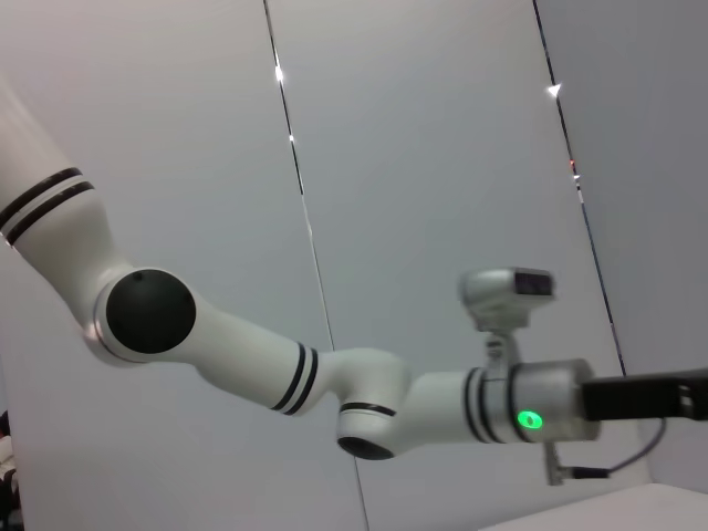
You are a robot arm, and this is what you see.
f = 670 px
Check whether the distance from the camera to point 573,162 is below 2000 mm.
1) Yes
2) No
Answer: 1
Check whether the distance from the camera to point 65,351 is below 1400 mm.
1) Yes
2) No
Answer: 1
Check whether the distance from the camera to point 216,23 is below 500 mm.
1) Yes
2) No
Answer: 2
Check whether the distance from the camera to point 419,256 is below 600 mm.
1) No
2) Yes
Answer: 1
